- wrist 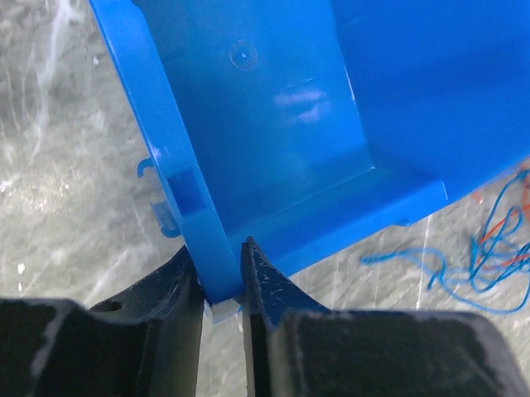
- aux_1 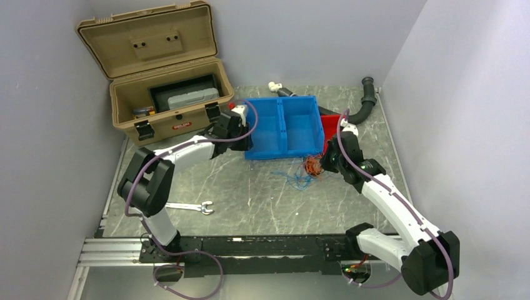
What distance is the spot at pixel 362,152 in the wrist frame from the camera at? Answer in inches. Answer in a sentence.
The z-distance from the camera to the spot at pixel 362,152 in the wrist frame is 9.3 inches.

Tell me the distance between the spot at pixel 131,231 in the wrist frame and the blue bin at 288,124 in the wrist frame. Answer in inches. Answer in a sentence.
The 3D distance between the spot at pixel 131,231 in the wrist frame and the blue bin at 288,124 in the wrist frame comes to 4.4 inches.

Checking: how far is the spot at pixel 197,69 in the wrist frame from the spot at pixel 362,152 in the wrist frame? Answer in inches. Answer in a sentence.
The distance separating the spot at pixel 197,69 in the wrist frame and the spot at pixel 362,152 in the wrist frame is roughly 4.6 inches.

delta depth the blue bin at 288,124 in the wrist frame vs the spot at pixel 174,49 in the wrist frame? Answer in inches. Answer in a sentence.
The depth offset of the blue bin at 288,124 in the wrist frame relative to the spot at pixel 174,49 in the wrist frame is 1.1 inches.

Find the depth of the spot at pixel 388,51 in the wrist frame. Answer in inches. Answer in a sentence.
From where the picture was taken, the spot at pixel 388,51 in the wrist frame is about 7.6 inches away.

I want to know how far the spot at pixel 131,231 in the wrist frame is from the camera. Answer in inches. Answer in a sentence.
The range from the camera to the spot at pixel 131,231 in the wrist frame is 7.7 inches.

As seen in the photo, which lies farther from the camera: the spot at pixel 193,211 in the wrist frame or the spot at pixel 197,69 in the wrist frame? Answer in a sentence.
Of the spot at pixel 193,211 in the wrist frame and the spot at pixel 197,69 in the wrist frame, the one sitting further away is the spot at pixel 197,69 in the wrist frame.

